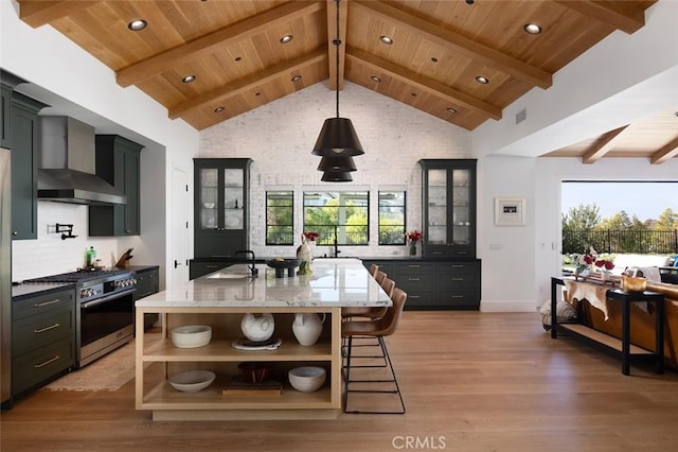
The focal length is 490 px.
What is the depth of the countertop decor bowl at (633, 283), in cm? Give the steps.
Edges: (621, 283), (646, 285)
Physical size: about 24.9 cm
Size in the image = sqrt((646 - 621)^2 + (285 - 283)^2) = 25 px
Distance = focal length * physical size / size in the image = 490 * 24.9 / 25 = 488.0 cm
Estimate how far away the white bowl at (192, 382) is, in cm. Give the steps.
Edges: (170, 384), (216, 376)
Physical size: about 33.5 cm
Size in the image = sqrt((216 - 170)^2 + (384 - 376)^2) = 47 px
Distance = focal length * physical size / size in the image = 490 * 33.5 / 47 = 349.3 cm
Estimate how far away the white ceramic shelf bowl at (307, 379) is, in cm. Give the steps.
Edges: (288, 379), (326, 379)
Physical size: about 27.0 cm
Size in the image = 326 - 288 = 38 px
Distance = focal length * physical size / size in the image = 490 * 27.0 / 38 = 348.2 cm
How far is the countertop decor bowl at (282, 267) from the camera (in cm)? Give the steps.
Edges: (266, 264), (298, 263)
Physical size: about 30.0 cm
Size in the image = sqrt((298 - 266)^2 + (264 - 263)^2) = 32 px
Distance = focal length * physical size / size in the image = 490 * 30.0 / 32 = 459.4 cm
